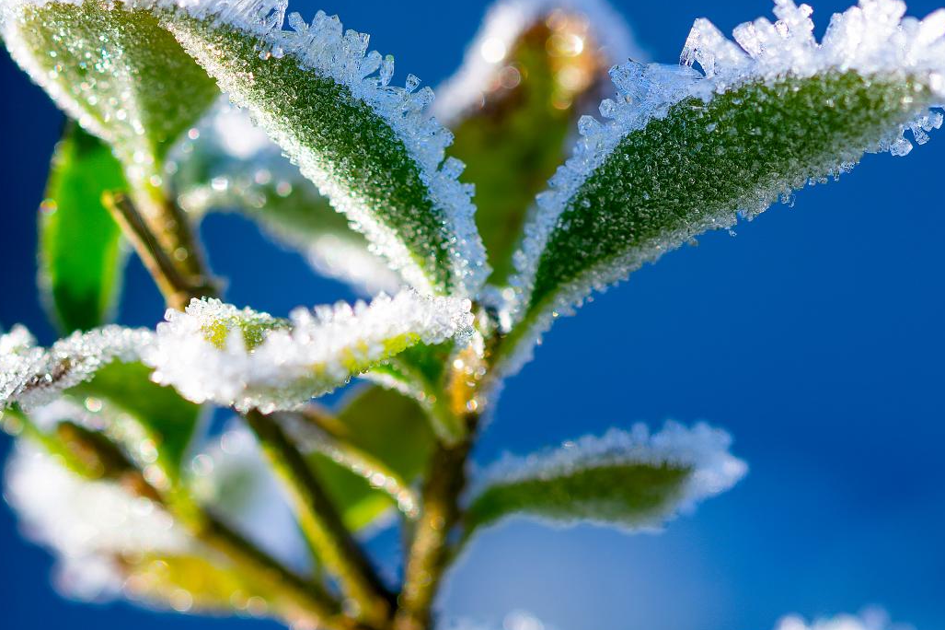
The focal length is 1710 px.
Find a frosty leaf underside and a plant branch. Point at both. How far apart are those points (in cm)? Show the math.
Frosty leaf underside: at (708, 176), depth ≈ 7.3 cm
Plant branch: at (324, 522), depth ≈ 9.1 cm
Gap across the image ≈ 2.4 cm
Depth gap = 9.1 - 7.3 = 1.8 cm
Distance = √(gap across the image² + depth gap²) = √(2.4² + 1.8²) = 3.0 cm
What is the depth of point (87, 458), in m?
0.099
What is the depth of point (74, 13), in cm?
7.4
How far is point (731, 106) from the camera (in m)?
0.072
